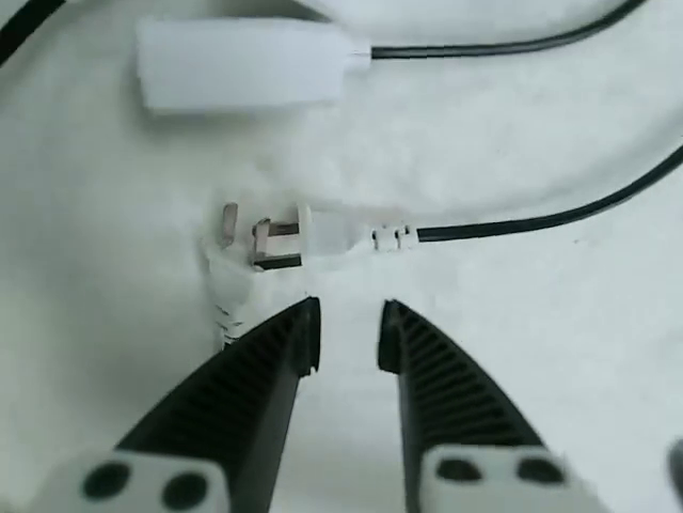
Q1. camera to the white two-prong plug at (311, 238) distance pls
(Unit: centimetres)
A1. 17.1 cm

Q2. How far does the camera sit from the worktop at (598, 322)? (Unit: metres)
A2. 0.185 m

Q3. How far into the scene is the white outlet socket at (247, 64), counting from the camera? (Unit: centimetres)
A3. 11.9 cm

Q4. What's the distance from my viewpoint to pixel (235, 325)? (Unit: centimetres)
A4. 19.2 cm

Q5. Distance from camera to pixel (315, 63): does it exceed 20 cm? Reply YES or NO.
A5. NO

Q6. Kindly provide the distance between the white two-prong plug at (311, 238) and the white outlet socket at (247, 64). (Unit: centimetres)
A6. 6.7 cm

